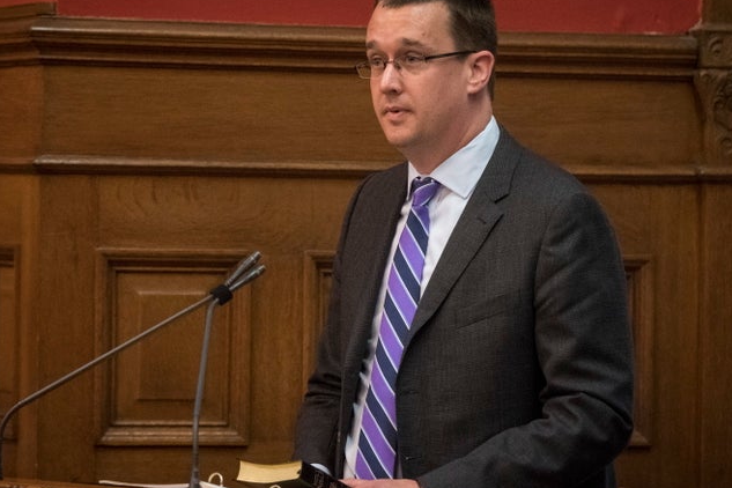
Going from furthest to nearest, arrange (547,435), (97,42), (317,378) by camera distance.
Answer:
(97,42)
(317,378)
(547,435)

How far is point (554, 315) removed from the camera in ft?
16.8

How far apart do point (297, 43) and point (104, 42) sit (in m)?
0.51

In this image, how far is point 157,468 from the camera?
7530 millimetres

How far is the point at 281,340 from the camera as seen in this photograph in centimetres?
760

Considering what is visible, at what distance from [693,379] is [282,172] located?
4.10 feet

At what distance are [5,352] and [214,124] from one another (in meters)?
0.85

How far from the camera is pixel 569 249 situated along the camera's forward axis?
516cm

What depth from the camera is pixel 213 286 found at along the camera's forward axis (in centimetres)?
757

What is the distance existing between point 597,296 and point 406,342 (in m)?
0.44

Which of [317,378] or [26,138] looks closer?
[317,378]

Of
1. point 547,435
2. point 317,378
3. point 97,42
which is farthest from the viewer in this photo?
point 97,42

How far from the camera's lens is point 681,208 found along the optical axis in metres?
7.76

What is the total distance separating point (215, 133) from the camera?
7571mm

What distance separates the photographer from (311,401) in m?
6.04

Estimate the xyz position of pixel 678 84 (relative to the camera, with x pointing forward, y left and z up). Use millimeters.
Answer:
(7759, -848, 432)

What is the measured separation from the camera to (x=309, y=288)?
24.8 ft

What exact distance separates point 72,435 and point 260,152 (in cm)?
90

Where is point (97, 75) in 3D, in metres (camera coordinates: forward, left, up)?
(7.51, 0.70, 0.44)

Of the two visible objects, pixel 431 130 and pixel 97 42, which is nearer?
pixel 431 130

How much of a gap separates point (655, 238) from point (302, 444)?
2.14m

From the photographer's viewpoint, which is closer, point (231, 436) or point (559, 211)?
point (559, 211)

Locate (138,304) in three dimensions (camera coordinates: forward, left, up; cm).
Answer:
(753, 60, -16)
